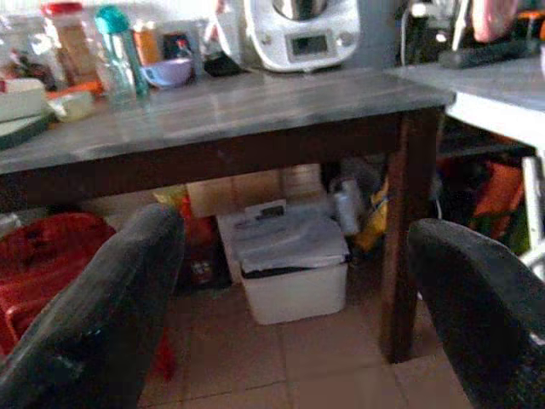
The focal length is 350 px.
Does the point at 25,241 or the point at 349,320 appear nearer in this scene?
the point at 25,241

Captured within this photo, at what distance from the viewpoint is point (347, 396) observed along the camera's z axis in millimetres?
850

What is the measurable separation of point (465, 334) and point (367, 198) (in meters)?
1.085

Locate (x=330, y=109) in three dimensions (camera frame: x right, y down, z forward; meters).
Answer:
(0.084, -0.145, 0.538)

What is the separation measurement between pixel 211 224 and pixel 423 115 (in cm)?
79.8

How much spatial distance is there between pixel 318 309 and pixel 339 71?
0.677 meters

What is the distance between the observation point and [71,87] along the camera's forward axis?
3.145 ft

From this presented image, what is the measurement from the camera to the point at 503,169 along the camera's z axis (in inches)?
37.64

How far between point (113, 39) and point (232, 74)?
320 millimetres

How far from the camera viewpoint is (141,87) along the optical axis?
0.859m

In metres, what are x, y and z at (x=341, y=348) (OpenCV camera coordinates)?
(0.182, 0.408, 0.959)

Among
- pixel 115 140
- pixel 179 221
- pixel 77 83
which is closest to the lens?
pixel 179 221

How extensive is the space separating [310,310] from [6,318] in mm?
739

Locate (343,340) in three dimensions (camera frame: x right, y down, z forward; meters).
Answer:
(0.191, 0.393, 0.982)

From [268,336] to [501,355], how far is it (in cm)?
102.9

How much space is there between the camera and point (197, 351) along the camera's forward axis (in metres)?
1.009

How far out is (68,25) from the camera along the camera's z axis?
92.8 cm

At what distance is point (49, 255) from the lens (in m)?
0.767

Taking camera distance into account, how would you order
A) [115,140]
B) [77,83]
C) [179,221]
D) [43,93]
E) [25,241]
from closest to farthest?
1. [179,221]
2. [115,140]
3. [43,93]
4. [25,241]
5. [77,83]

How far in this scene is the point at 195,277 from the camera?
1.226 meters

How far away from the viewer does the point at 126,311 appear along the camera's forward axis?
0.063 meters

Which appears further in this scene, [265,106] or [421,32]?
[421,32]

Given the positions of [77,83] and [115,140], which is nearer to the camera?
[115,140]
